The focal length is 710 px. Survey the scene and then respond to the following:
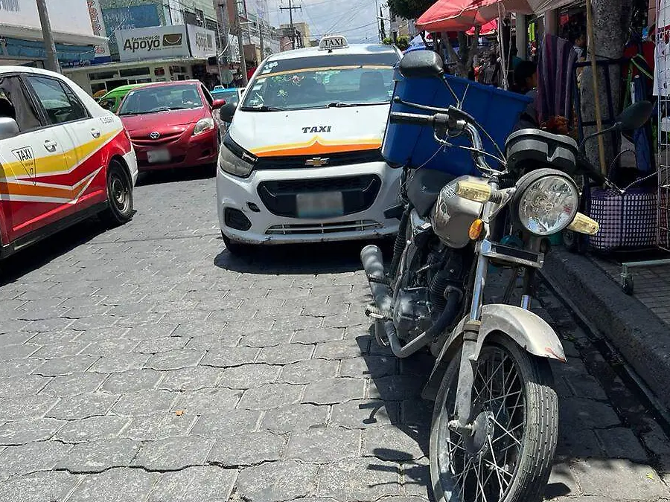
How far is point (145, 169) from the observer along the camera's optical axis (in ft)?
37.4

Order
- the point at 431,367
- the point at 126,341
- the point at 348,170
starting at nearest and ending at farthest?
the point at 431,367 < the point at 126,341 < the point at 348,170

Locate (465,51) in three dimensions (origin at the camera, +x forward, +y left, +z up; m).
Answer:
(19.92, -3.68, 5.62)

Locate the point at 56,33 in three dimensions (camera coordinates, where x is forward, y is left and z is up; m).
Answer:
(24.14, 9.41, 7.34)

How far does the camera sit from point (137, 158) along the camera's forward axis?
36.8 ft

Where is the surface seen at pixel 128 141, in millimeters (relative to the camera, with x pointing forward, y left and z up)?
(8643, 2500, 1326)

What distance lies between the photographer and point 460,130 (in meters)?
2.95

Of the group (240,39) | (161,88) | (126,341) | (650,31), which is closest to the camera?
(126,341)

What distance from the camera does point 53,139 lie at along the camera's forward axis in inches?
267

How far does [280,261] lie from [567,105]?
8.95 feet

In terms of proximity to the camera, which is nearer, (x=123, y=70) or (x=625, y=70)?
(x=625, y=70)

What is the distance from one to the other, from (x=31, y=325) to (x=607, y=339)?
12.7 feet

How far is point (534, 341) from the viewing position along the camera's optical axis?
89.8 inches

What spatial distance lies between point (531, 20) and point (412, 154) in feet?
54.1

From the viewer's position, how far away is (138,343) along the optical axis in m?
4.55

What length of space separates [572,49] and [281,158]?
2.42 metres

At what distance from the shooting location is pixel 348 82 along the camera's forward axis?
6.87m

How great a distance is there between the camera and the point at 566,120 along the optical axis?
5.51m

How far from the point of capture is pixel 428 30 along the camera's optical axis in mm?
14934

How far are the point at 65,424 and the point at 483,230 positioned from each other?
7.59 feet

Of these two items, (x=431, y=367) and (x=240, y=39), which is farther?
(x=240, y=39)

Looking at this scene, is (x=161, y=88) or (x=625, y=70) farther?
(x=161, y=88)

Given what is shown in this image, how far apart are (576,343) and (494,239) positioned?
73.2 inches
